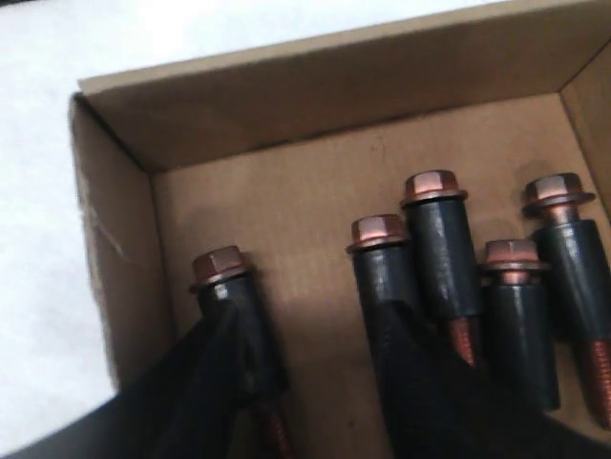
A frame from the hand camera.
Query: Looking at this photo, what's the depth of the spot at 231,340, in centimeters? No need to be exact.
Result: 10 centimeters.
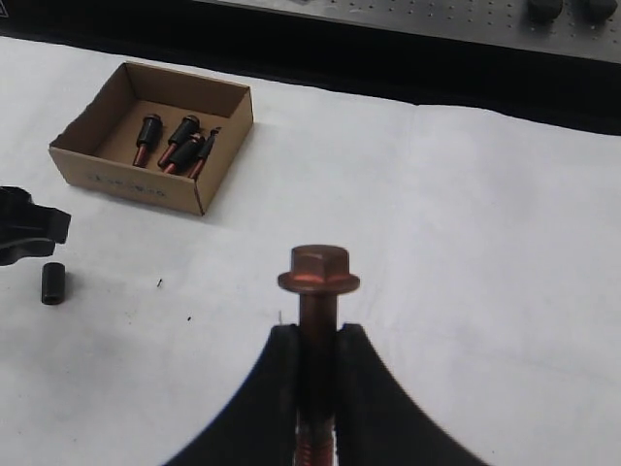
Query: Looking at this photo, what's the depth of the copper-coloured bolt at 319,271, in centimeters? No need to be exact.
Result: 10 centimeters.
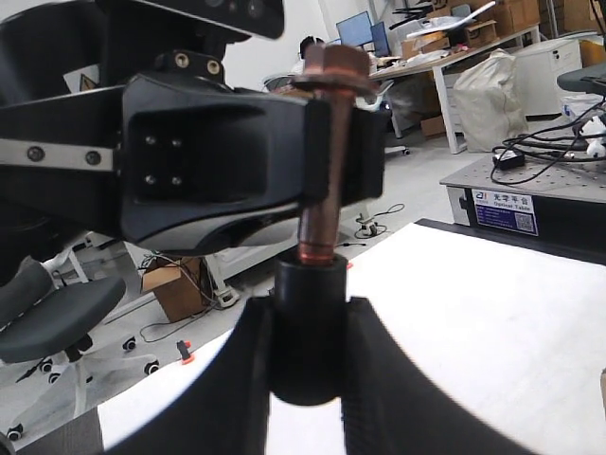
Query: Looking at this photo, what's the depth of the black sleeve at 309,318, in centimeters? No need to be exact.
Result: 10 centimeters.
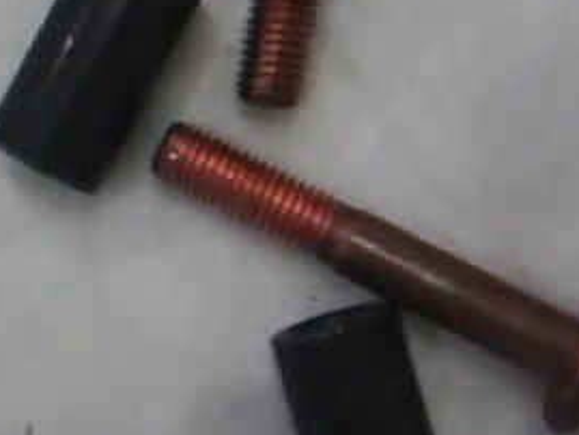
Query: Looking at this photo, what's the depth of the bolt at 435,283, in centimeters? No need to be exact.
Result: 14 centimeters.
